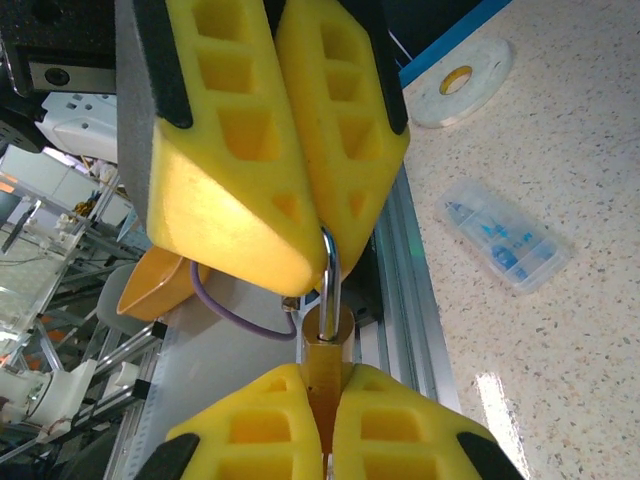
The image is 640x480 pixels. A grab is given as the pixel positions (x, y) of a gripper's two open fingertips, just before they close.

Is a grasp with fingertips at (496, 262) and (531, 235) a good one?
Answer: No

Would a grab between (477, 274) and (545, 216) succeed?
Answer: Yes

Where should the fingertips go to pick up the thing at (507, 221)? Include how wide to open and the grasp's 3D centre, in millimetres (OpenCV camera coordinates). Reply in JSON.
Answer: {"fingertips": [[463, 254], [523, 200]], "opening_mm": 63, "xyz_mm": [141, -13, 321]}

